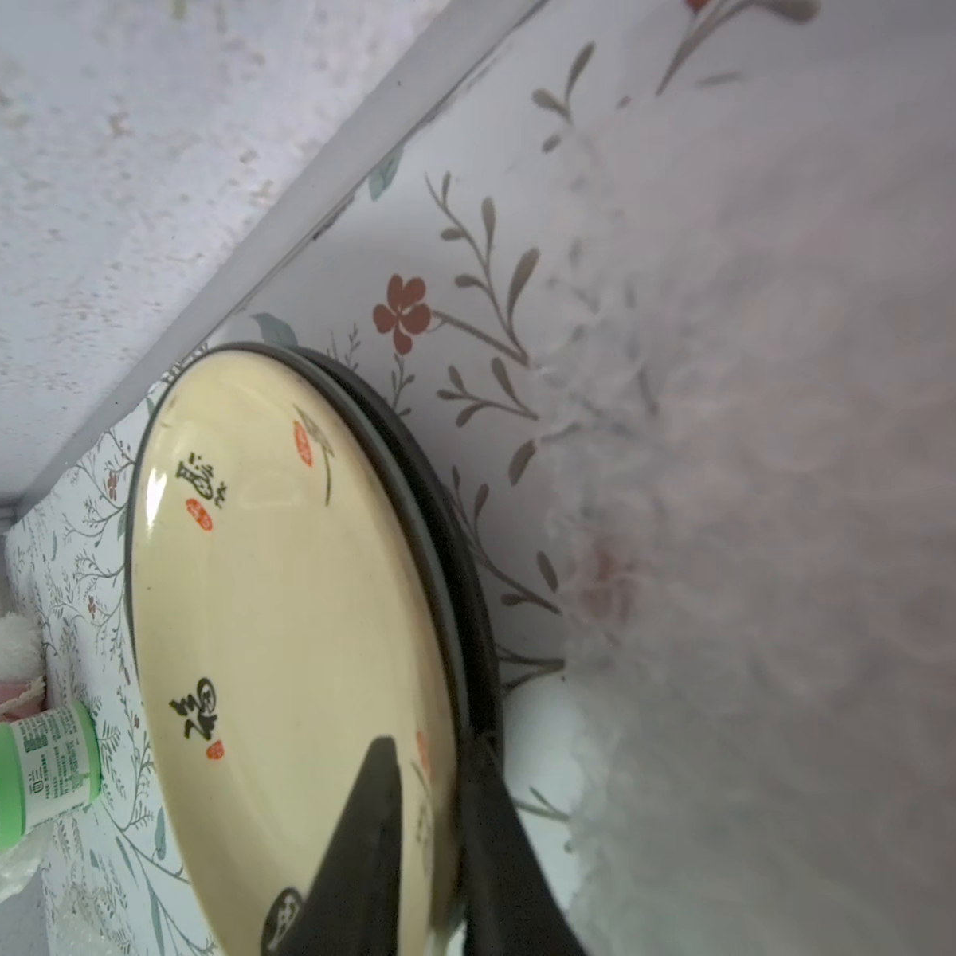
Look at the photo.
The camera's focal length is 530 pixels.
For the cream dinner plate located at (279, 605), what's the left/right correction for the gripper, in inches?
Around 1.7 inches to the left.
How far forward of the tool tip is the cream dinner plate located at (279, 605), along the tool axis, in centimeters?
Approximately 5.7 centimeters.
